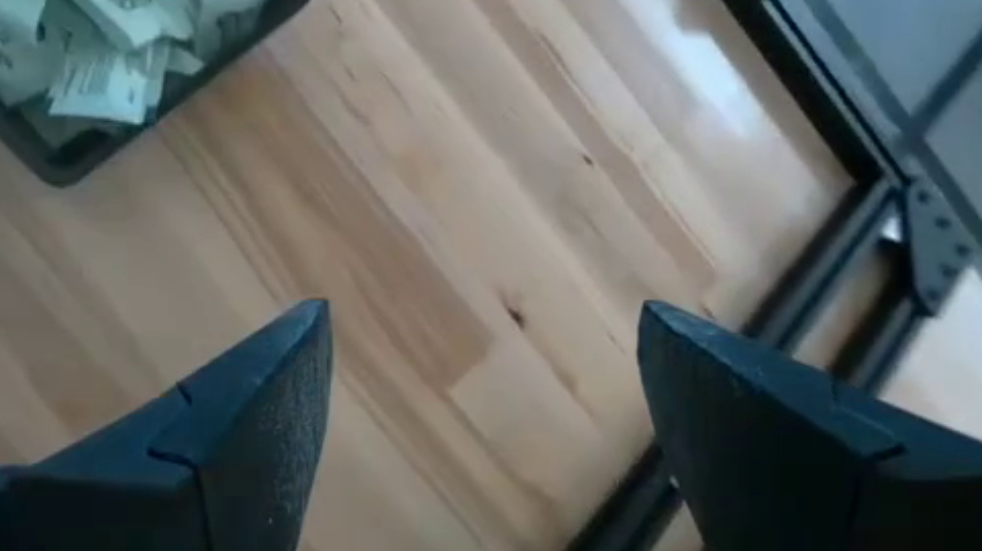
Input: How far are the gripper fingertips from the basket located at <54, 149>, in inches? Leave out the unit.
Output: 6.8
